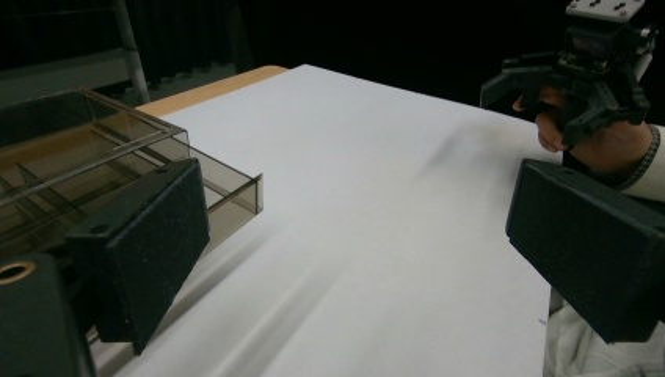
The depth at the box at (x=94, y=172) is 19.5 centimeters.
The depth at the spot at (x=182, y=36) is 245.4 centimeters.
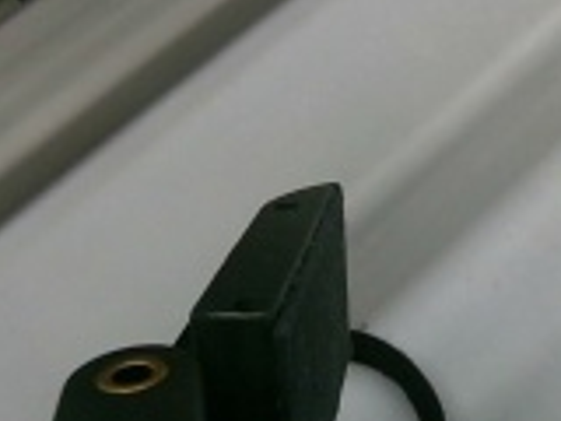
The depth at the spot at (x=212, y=412) is 8.2 centimeters.
The depth at the spot at (x=517, y=405) is 14.3 centimeters.
